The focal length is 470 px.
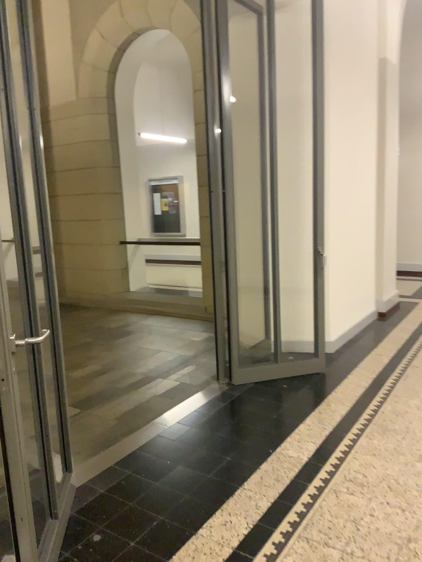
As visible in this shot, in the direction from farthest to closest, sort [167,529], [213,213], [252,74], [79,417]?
[252,74], [213,213], [79,417], [167,529]

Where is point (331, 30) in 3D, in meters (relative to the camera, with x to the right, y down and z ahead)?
(1.09, -2.19, 4.20)

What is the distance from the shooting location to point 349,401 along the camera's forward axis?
3381 millimetres

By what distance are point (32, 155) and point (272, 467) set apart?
200 centimetres

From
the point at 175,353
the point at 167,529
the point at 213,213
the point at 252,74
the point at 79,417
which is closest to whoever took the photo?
the point at 167,529

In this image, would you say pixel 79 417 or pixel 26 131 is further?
pixel 79 417

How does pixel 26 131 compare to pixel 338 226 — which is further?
pixel 338 226

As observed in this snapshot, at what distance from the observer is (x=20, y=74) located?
70.4 inches

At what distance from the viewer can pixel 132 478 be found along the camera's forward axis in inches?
100.0

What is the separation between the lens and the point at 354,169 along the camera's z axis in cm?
470

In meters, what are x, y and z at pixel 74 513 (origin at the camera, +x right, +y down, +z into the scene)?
(-0.65, 1.15, 2.26)

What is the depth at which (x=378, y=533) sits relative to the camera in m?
2.06

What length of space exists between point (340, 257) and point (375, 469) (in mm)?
2351

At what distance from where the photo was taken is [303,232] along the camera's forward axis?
4359 millimetres

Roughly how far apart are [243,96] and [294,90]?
462 mm

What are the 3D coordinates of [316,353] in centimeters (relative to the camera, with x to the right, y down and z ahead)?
(96, 71, 420)

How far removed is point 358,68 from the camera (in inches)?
180

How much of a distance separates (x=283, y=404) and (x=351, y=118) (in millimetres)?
2859

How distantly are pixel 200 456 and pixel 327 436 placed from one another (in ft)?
2.64

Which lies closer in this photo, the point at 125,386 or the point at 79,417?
the point at 79,417

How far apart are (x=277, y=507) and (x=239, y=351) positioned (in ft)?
6.76

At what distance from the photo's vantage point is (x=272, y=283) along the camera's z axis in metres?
4.46

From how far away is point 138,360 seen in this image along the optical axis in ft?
14.6
